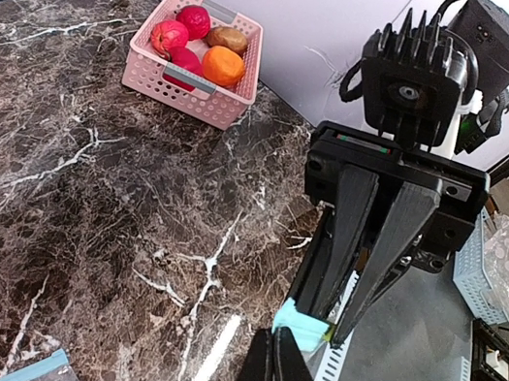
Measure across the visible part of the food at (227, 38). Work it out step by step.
Physical size: about 8.5 cm
Edge pixels: (209, 32), (248, 45)
Size in the image = sqrt((248 - 209)^2 + (45 - 32)^2) = 41 px
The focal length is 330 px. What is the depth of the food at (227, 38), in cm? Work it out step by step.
Depth = focal length * physical size / size in the image = 330 * 8.5 / 41 = 68.4 cm
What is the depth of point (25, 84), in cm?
38.0
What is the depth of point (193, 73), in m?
0.461
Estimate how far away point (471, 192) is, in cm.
14.9
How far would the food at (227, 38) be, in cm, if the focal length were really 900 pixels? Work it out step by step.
Depth = focal length * physical size / size in the image = 900 * 8.5 / 41 = 186.6 cm
